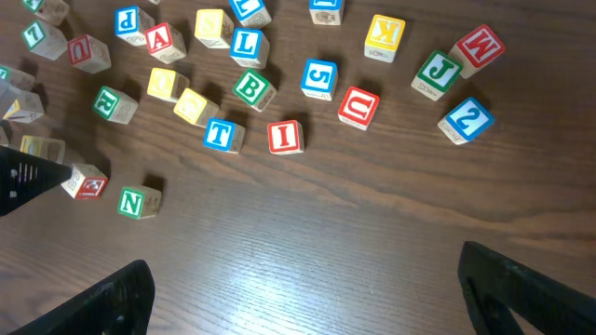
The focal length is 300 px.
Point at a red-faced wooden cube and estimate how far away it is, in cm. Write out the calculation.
Location: (86, 184)
Endpoints: (76, 198), (94, 167)
Span in pixels = √((94 - 76)² + (198 - 167)²) = 36 px
True span ≈ 4.1 cm
Depth = focal length × true span / span in pixels = 300 × 4.1 / 36 = 34.2 cm
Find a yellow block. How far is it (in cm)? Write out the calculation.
Location: (386, 32)
Endpoints: (369, 28), (401, 36)
Span in pixels = √((401 - 369)² + (36 - 28)²) = 33 px
True span ≈ 3.0 cm
Depth = focal length × true span / span in pixels = 300 × 3.0 / 33 = 27.3 cm
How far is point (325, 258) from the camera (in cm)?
31.1
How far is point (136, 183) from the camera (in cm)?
36.1
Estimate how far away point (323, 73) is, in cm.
28.9
